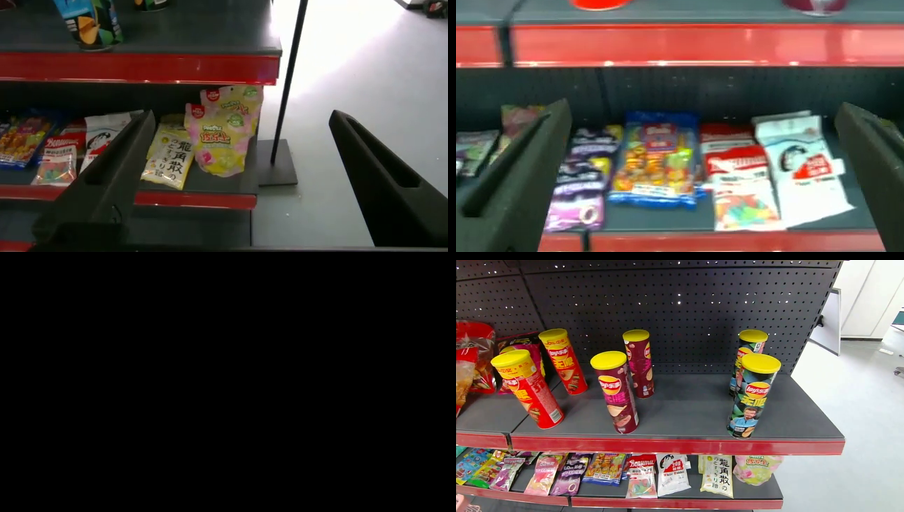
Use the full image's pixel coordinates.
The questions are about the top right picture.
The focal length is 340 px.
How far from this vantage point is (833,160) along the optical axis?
2.252ft

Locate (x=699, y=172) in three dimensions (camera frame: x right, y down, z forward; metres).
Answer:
(0.041, 0.094, 0.688)

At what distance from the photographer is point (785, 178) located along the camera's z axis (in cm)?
66.2

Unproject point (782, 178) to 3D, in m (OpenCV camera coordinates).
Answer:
(0.200, 0.101, 0.664)

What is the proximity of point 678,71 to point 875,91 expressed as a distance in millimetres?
451

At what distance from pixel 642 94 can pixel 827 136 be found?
0.43 m

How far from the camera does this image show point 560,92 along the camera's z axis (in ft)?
2.53

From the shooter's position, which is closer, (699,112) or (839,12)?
(839,12)

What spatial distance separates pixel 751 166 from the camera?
0.67 m

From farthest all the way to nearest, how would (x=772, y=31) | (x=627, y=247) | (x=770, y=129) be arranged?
(x=770, y=129)
(x=627, y=247)
(x=772, y=31)

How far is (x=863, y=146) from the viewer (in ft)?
0.37

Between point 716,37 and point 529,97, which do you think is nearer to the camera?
point 716,37

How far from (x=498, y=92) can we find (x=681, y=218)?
0.50 m

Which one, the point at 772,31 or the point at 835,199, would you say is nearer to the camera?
the point at 772,31

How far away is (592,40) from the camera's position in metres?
0.34

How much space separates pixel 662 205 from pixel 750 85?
329 millimetres

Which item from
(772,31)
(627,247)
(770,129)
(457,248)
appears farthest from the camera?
(770,129)

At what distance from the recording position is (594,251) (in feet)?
2.06

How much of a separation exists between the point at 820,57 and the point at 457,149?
0.74 metres

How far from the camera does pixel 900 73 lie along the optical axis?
758 millimetres

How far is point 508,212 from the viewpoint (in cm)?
8.1

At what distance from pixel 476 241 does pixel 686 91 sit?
0.71 m

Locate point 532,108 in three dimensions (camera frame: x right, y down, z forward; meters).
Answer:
(-0.336, -0.039, 0.793)
